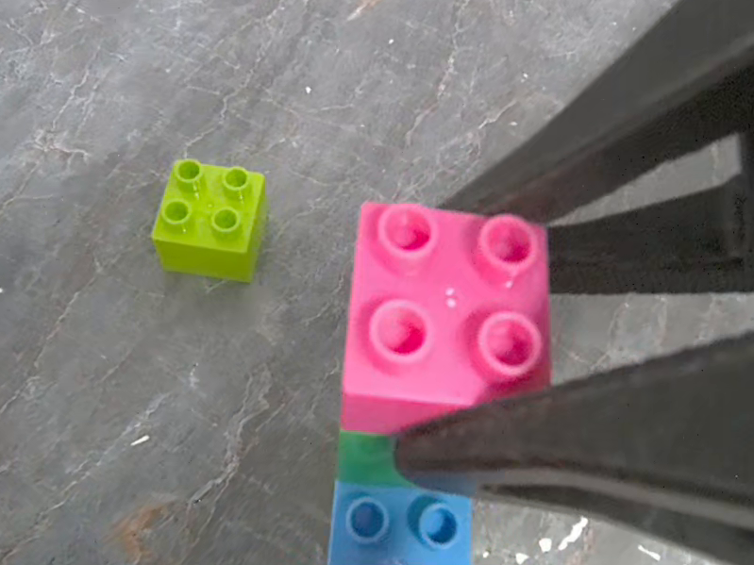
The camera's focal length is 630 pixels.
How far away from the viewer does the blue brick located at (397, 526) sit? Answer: The camera is 12.5 cm from the blue brick located at (397, 526).
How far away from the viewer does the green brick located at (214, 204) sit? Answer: The camera is 21.6 cm from the green brick located at (214, 204).
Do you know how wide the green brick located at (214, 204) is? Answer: Around 3.5 cm, I'd say.
